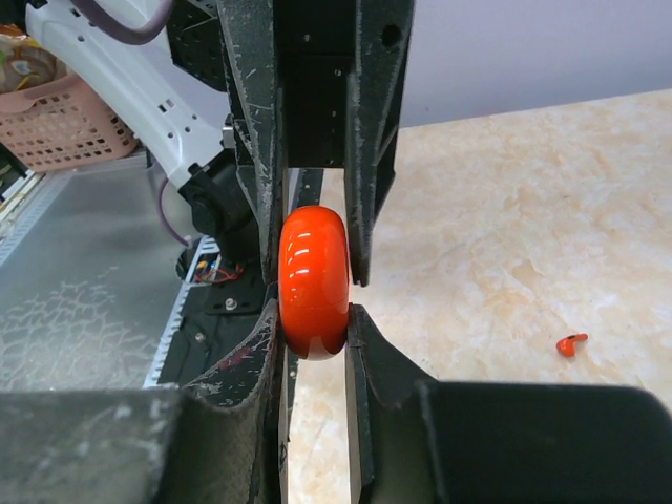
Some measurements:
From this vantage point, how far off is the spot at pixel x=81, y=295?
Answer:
The z-distance from the camera to the spot at pixel x=81, y=295 is 55.4 cm.
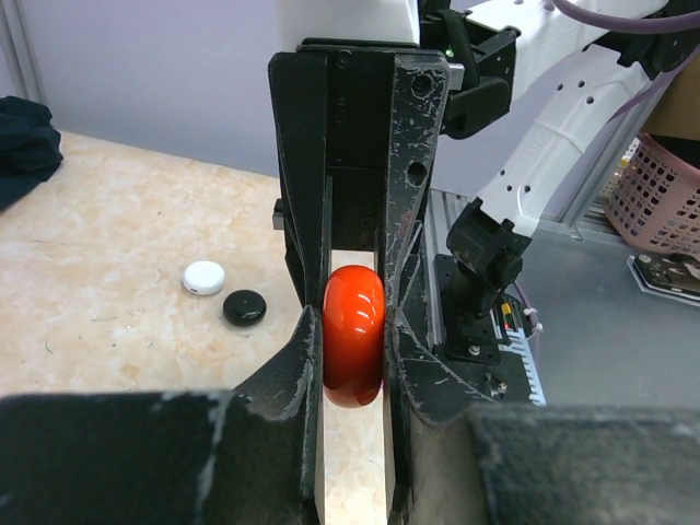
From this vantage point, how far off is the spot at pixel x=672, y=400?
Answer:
The z-distance from the camera to the spot at pixel x=672, y=400 is 52.8 cm.
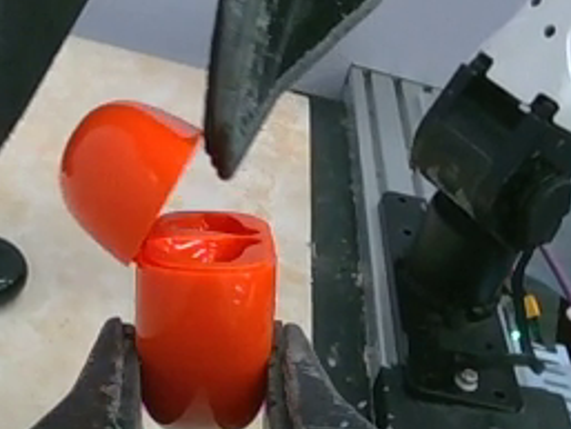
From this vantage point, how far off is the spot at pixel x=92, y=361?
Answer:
The z-distance from the camera to the spot at pixel x=92, y=361 is 12.4 cm.
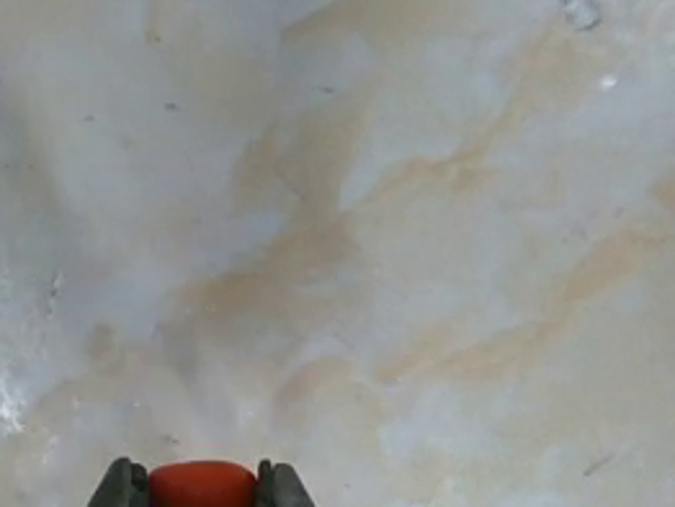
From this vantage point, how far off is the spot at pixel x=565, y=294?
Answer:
The z-distance from the camera to the spot at pixel x=565, y=294 is 16.9 cm.
